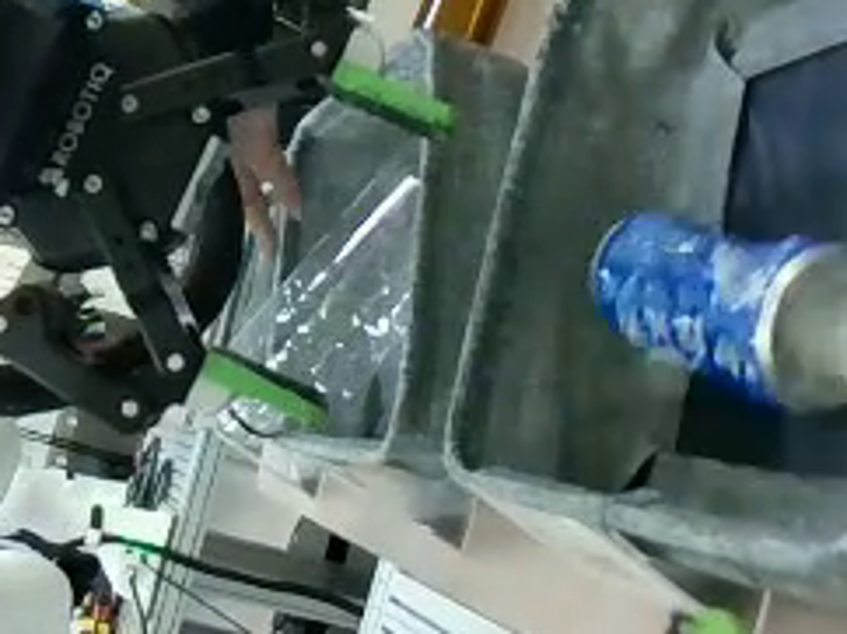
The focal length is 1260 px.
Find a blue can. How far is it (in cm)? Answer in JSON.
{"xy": [771, 317], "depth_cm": 36.3}
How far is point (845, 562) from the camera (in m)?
0.25
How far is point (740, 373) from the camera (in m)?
0.39
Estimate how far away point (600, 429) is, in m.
0.50
